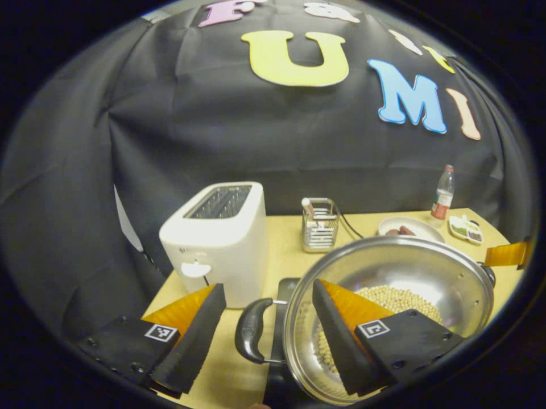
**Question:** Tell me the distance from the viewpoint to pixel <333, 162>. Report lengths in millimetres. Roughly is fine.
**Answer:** 507

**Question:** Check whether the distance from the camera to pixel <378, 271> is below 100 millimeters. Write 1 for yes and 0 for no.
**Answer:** 0

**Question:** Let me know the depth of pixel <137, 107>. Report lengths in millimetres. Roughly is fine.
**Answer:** 385

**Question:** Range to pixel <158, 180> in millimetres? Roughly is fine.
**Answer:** 505

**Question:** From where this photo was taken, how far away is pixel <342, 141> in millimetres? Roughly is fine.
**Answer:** 482

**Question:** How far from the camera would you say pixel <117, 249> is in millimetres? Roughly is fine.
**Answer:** 429

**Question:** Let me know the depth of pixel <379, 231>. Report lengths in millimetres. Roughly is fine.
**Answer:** 417

